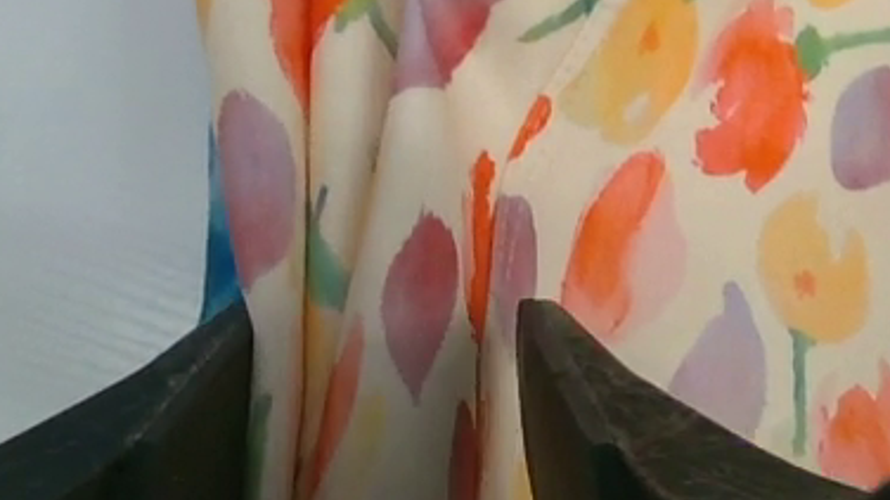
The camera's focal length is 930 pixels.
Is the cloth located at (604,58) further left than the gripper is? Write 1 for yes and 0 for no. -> 0
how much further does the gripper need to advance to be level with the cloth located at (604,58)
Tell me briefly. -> 0.043 m from the fingertips.
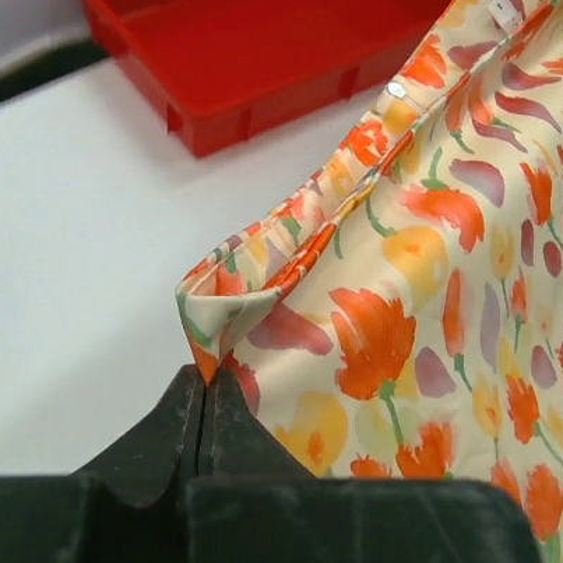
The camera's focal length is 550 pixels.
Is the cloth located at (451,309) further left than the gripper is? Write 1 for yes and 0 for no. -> 0
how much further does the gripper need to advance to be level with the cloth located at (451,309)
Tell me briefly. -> 0.060 m from the fingertips.
